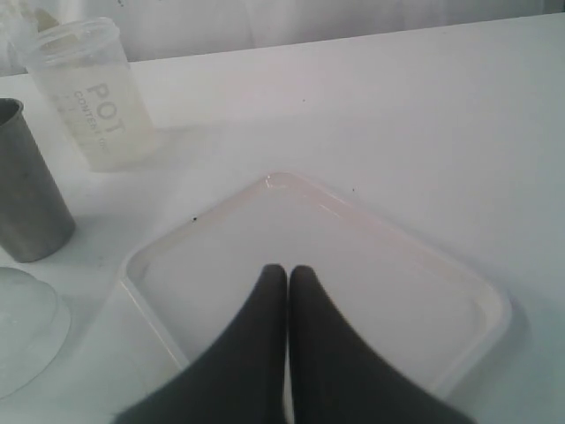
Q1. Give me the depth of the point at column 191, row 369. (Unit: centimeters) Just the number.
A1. 7.0

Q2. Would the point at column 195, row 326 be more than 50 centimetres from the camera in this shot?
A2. no

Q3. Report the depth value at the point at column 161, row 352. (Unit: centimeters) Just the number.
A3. 29.2

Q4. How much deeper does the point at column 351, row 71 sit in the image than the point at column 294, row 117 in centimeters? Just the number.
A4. 8.0

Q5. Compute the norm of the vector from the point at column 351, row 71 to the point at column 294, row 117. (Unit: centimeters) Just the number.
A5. 13.8

